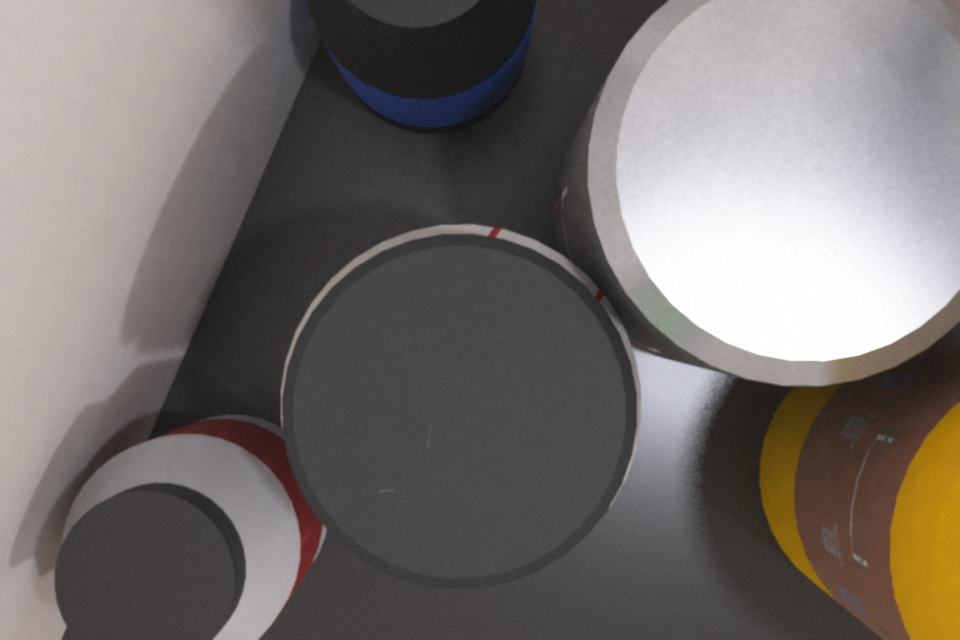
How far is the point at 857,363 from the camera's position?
24.1cm

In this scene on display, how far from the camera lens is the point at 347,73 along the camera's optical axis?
308 mm

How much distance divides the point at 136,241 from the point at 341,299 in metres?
0.041

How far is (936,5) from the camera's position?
0.242 meters

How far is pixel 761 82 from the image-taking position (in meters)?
0.239

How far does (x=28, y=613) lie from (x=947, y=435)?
17.9cm

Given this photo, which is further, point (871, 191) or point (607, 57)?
point (607, 57)

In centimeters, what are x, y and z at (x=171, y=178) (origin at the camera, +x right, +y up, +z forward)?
(-5.3, 2.4, 27.4)

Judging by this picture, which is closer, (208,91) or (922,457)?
(922,457)

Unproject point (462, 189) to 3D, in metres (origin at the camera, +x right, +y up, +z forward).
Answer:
(-0.004, 0.029, 0.361)

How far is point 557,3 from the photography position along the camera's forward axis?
361mm

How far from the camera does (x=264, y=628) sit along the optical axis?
0.965 feet

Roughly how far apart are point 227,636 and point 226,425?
0.057 meters

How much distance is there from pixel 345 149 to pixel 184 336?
0.181 ft

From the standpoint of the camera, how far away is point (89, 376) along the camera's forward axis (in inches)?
10.89

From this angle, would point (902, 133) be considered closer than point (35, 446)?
Yes

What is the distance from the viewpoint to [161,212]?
27.7 cm
